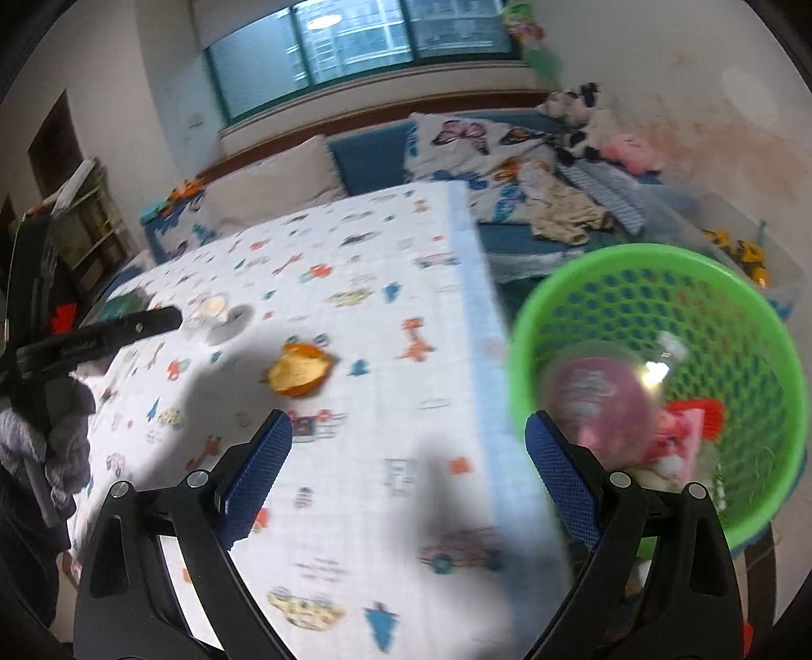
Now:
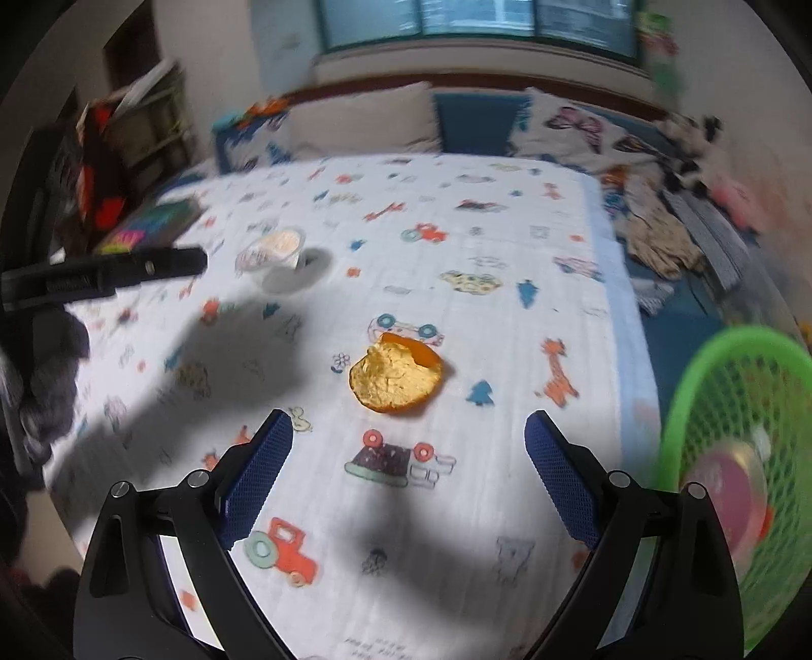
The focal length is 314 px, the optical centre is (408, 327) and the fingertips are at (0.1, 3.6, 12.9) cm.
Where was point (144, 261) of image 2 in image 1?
[135, 323]
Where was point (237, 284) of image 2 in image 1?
[188, 345]
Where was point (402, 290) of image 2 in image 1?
[302, 317]
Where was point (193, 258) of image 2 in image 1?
[170, 315]
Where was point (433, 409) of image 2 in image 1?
[327, 387]
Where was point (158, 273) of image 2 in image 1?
[145, 332]
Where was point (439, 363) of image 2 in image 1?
[325, 355]
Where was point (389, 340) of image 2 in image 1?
[289, 348]
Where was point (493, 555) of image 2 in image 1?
[384, 472]
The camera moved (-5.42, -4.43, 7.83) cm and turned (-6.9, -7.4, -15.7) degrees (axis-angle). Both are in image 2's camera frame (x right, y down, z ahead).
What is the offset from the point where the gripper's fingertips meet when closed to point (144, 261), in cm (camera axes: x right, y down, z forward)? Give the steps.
In image 1: (135, 323)
Lens distortion: too large to triangulate
Depth ≈ 11.5 cm
Right of the camera ≈ -13.5 cm
Down from the camera ≈ -3.4 cm
From the fingertips = (right, down, depth) - fingertips = (-13.5, -3.4, 11.5) - (0.1, 3.6, 12.9) = (-13.6, -7.0, -1.4) cm
Between the fingers? no
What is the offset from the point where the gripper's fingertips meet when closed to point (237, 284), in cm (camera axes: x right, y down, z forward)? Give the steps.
In image 1: (188, 345)
Lens distortion: too large to triangulate
Depth ≈ 28.1 cm
Right of the camera ≈ -17.2 cm
Down from the camera ≈ -4.4 cm
From the fingertips = (right, down, depth) - fingertips = (-17.2, -4.4, 28.1) - (0.1, 3.6, 12.9) = (-17.3, -8.0, 15.2) cm
Between the fingers? no
